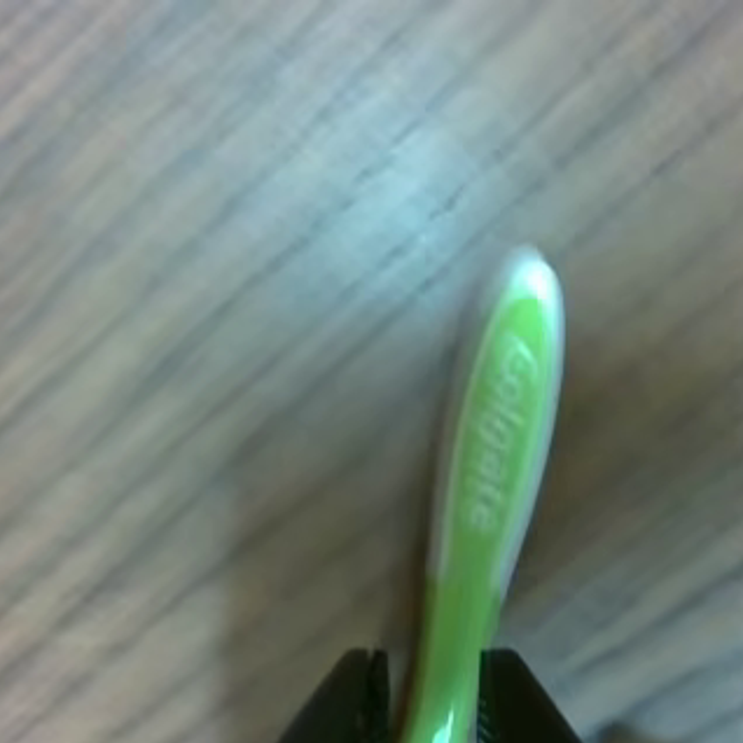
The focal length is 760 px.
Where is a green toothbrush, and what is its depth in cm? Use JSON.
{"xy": [501, 417], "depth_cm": 11.2}
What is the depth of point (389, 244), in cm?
11.5
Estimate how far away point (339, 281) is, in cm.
11.6
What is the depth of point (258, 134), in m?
0.115
